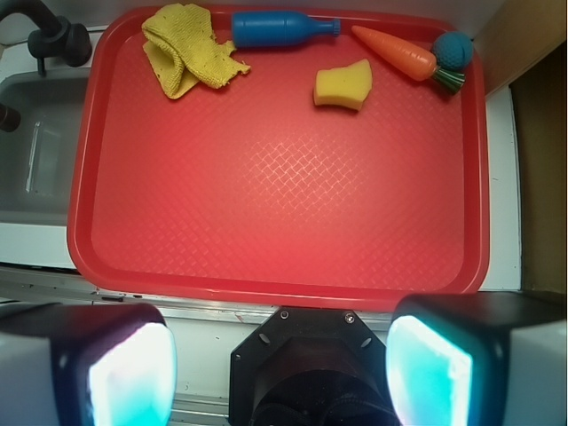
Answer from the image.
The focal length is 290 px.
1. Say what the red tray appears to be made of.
Plastic
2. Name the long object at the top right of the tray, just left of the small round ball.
It is an orange carrot with a green top, likely a toy.
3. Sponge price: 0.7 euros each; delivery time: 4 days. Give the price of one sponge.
0.7 euros
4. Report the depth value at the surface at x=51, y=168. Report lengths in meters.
0.320 m
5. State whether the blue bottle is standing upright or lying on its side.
Lying on its side
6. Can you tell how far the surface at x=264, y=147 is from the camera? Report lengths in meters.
0.299 m
